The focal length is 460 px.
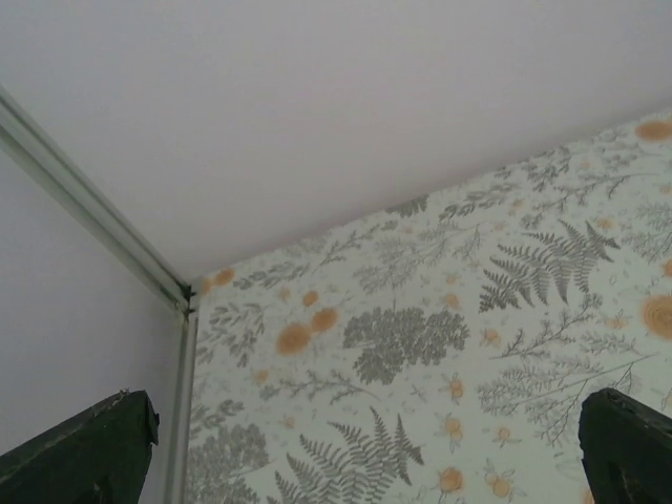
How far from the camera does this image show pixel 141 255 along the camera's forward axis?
0.588m

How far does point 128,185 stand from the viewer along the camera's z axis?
0.536 metres

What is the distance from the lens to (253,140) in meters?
0.516

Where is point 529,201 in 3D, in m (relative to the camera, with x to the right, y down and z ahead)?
(0.227, -0.060, 0.521)

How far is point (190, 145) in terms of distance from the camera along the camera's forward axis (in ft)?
1.673

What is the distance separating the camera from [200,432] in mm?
470

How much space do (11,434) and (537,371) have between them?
17.04 inches

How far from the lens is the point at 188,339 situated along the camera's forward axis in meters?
0.578

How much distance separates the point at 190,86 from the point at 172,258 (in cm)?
24.8

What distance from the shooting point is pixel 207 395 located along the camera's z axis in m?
0.498

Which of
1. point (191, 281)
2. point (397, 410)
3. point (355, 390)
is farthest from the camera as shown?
point (191, 281)

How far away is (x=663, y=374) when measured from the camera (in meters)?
0.355

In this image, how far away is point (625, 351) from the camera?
37.7cm

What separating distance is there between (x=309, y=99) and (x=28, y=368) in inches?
14.31

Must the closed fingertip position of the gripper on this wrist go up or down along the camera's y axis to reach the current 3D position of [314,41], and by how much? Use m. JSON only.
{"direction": "up", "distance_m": 0.242}

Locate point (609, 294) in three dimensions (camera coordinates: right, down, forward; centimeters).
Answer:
(25.8, 4.0, 41.5)

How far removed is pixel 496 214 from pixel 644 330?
19.9 centimetres

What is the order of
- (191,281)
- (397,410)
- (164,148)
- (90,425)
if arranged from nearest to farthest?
(90,425), (397,410), (164,148), (191,281)

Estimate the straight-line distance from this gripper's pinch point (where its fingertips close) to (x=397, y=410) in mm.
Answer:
342

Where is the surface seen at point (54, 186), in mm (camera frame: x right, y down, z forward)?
(-299, -70, 493)

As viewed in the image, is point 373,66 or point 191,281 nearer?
point 373,66

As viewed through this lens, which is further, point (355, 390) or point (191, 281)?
point (191, 281)

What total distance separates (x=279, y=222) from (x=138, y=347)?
22.8 centimetres

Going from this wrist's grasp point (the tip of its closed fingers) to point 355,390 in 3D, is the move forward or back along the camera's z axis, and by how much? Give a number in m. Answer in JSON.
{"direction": "forward", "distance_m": 0.347}

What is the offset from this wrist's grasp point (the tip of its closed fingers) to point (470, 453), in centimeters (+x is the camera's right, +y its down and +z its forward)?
(10.5, 13.1, 27.3)

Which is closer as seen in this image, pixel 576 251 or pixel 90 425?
pixel 90 425

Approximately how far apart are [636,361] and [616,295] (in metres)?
0.068
